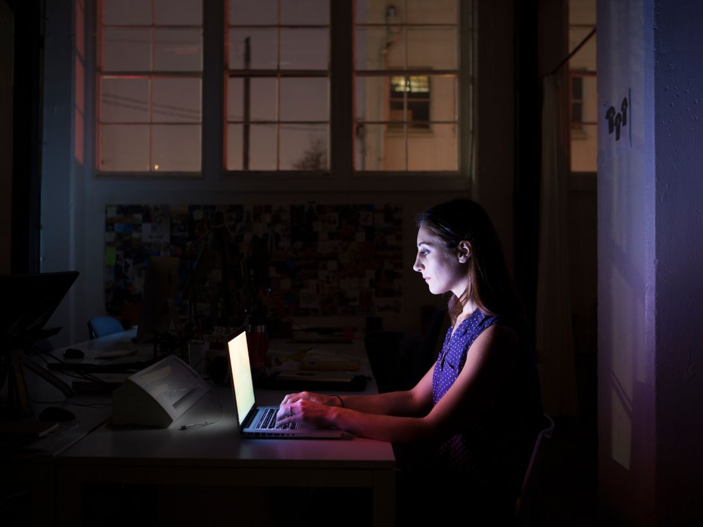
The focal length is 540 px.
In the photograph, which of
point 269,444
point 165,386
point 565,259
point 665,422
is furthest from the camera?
point 565,259

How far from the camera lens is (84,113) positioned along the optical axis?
4.67m

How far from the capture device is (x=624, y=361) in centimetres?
230

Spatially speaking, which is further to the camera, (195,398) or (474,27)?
(474,27)

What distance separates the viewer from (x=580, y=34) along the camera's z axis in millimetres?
4635

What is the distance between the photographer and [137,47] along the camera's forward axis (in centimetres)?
479

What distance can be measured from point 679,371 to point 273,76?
13.0 ft

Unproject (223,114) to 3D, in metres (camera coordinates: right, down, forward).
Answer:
(-1.13, -1.31, 4.70)

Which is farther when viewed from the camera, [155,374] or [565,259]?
[565,259]

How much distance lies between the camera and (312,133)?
474 centimetres

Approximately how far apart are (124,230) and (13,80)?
4.52 feet

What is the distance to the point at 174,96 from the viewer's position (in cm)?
478

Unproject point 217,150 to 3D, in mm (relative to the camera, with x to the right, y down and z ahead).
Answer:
(-1169, -988, 4676)

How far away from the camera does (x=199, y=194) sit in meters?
4.63

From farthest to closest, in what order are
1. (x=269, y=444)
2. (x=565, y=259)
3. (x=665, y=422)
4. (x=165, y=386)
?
(x=565, y=259)
(x=665, y=422)
(x=165, y=386)
(x=269, y=444)

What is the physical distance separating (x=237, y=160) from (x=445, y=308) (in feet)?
9.16

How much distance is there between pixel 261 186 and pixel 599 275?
2.94 m

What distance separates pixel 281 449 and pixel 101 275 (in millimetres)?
3835

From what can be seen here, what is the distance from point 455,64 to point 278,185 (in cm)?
192

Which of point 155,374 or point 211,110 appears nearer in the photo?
point 155,374

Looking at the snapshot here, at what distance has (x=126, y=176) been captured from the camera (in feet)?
15.3

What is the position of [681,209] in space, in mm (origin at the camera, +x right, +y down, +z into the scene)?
(1266, -206, 2059)

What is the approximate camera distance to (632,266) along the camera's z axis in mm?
2219
